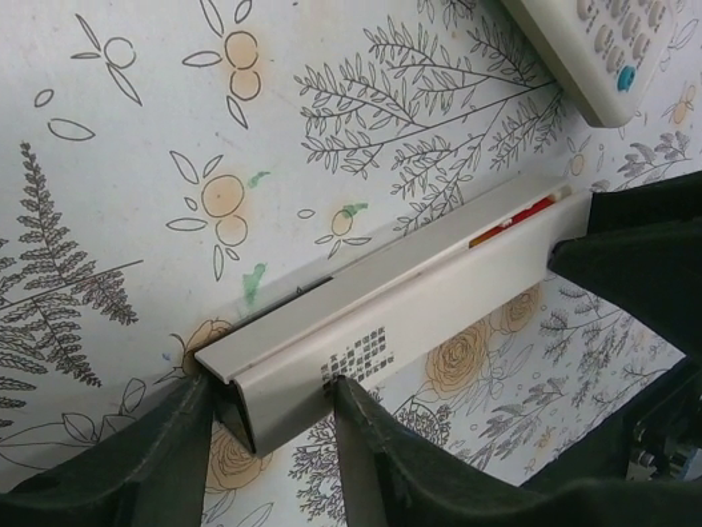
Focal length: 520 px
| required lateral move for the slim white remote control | right |
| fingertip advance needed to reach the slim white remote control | 10.0 cm |
